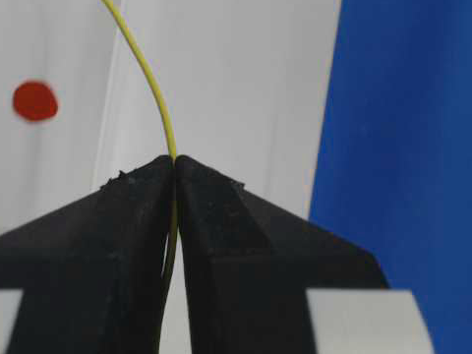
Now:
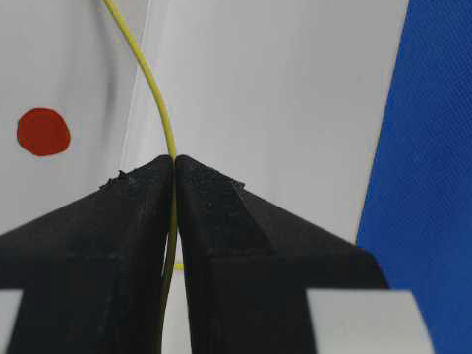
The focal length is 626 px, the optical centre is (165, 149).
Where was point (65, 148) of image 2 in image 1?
[54, 114]
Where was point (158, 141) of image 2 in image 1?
[136, 114]
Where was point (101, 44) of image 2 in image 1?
[85, 24]
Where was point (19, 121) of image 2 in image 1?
[14, 92]
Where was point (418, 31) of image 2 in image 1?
[357, 17]
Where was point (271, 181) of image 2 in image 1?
[237, 148]
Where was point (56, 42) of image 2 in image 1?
[46, 23]
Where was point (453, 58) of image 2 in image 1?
[389, 39]
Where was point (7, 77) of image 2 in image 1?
[4, 53]
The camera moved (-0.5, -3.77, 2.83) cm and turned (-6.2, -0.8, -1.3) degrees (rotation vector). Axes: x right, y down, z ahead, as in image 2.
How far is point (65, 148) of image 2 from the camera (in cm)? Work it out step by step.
In image 1: (54, 114)
Lens distortion: small
Corrected for the turn = (54, 114) rotated by (6.2, 0.8, 1.3) degrees = (63, 43)
Shift in y = 43 - 148 = -105 px
Pixels from centre = 43 - 149 = -106 px
Depth = (focal length · move down - pixels from centre · move ahead) / shift = (626 · (-3.77) - (-106) · 2.83) / (-105) = (-2360.02 - (-299.98)) / (-105) = -2060.04 / (-105) = 19.6 cm
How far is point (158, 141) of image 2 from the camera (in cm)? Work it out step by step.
In image 1: (136, 114)
Lens distortion: small
Corrected for the turn = (136, 114) rotated by (6.2, 0.8, 1.3) degrees = (146, 45)
Shift in y = 45 - 141 = -96 px
Pixels from centre = 45 - 149 = -104 px
Depth = (focal length · move down - pixels from centre · move ahead) / shift = (626 · (-3.77) - (-104) · 2.83) / (-96) = (-2360.02 - (-294.32)) / (-96) = -2065.7 / (-96) = 21.5 cm
